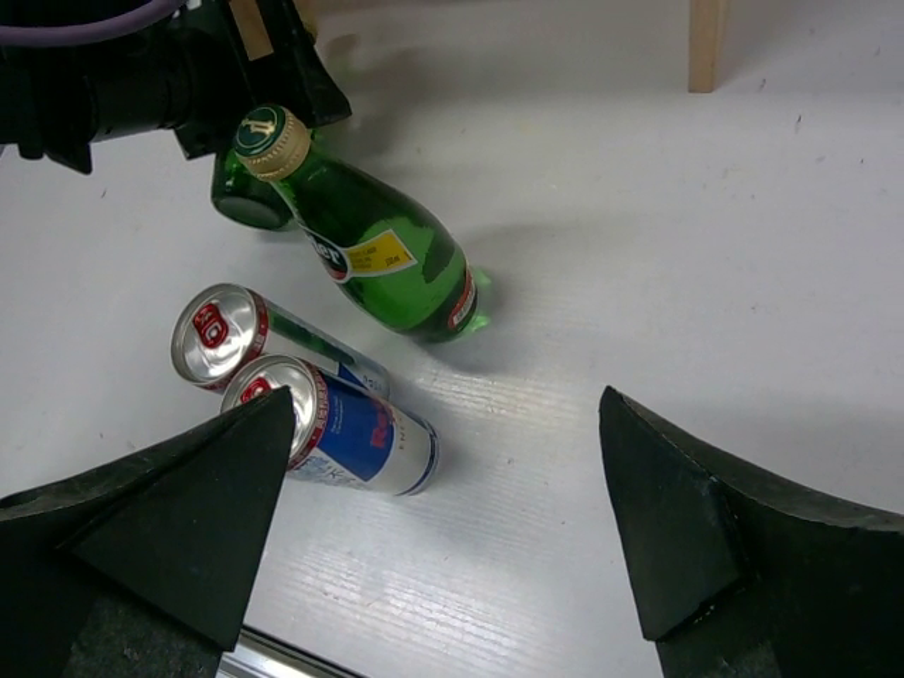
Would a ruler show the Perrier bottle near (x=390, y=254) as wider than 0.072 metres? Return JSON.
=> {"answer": false}
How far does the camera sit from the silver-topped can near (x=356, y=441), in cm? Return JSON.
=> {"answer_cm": 25.6}
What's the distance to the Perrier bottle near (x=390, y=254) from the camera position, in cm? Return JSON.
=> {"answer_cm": 27.1}
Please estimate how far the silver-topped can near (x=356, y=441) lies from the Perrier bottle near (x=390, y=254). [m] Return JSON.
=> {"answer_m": 0.090}
